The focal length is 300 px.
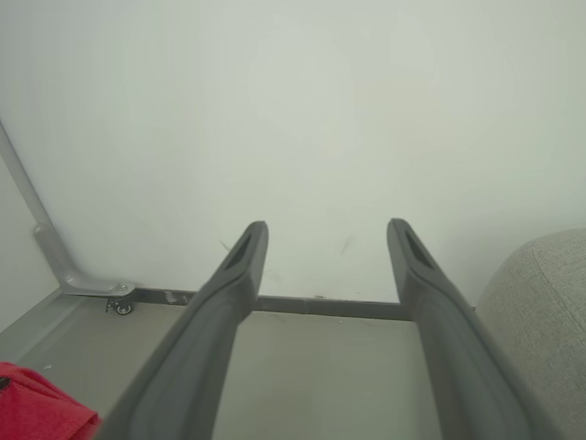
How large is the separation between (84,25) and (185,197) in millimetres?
352

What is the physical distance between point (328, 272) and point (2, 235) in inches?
30.80

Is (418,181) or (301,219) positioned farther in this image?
(301,219)

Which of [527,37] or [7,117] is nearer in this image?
[527,37]

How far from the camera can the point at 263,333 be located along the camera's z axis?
725 mm

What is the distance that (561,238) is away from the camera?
0.32m

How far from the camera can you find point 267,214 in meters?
0.66

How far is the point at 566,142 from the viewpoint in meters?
0.44

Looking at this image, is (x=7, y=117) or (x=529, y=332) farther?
(x=7, y=117)

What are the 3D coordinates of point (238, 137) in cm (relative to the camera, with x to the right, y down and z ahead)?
(-10.2, -15.6, 59.6)

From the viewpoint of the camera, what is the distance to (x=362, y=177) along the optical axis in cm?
56.4

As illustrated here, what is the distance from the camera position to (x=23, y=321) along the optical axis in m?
0.76

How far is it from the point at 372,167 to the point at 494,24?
260mm

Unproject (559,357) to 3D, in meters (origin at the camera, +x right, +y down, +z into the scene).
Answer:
(0.222, 0.113, 0.225)

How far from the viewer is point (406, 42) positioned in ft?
1.48

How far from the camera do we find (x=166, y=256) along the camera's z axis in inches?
31.34

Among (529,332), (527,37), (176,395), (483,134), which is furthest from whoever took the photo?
(483,134)

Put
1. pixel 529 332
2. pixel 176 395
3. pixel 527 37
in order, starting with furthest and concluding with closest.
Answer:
pixel 527 37
pixel 529 332
pixel 176 395

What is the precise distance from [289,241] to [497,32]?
0.50 m

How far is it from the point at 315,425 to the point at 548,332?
0.42m

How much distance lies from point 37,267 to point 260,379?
2.177 ft

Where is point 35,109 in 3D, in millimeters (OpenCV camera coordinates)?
(-564, -243, 701)

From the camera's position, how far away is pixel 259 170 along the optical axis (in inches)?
24.29
